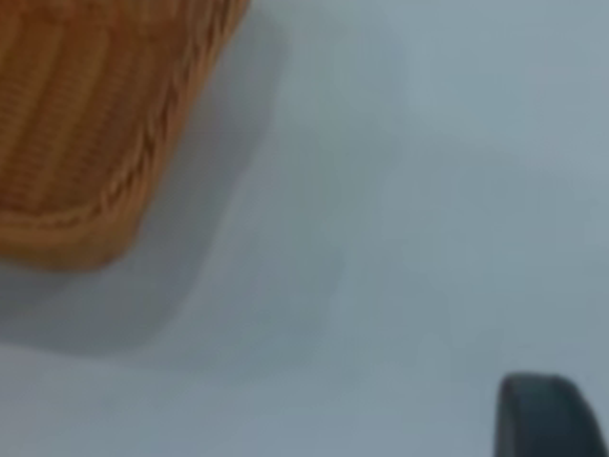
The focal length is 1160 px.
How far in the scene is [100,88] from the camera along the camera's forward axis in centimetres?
53.7

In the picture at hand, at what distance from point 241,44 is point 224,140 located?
0.058 m

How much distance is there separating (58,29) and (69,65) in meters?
0.024

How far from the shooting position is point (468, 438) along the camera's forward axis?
461 mm

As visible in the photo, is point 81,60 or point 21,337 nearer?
point 21,337

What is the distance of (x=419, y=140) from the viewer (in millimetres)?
536

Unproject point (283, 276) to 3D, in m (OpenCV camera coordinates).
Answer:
(-0.009, 0.021, 0.500)

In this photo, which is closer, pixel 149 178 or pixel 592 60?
pixel 149 178

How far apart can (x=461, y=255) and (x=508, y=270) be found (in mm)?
21

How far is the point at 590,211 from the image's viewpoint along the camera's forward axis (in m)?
0.516

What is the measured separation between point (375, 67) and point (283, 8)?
2.33 inches

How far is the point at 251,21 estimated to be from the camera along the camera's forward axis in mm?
575

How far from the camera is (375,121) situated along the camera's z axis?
543 mm

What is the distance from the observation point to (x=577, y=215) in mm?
515

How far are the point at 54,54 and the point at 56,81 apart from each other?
0.017 m

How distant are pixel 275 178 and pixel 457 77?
10.4cm

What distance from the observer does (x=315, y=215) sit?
1.692ft

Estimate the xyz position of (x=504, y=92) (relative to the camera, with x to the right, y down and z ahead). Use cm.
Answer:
(9.5, -6.4, 55.1)

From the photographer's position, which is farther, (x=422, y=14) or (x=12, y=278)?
(x=422, y=14)

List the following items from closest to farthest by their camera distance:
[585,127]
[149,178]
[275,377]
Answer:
[149,178]
[275,377]
[585,127]

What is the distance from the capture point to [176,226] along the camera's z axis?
20.18 inches

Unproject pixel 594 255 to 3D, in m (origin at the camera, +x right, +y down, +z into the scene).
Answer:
(0.124, 0.011, 0.504)

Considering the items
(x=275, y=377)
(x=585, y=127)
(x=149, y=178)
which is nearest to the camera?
(x=149, y=178)
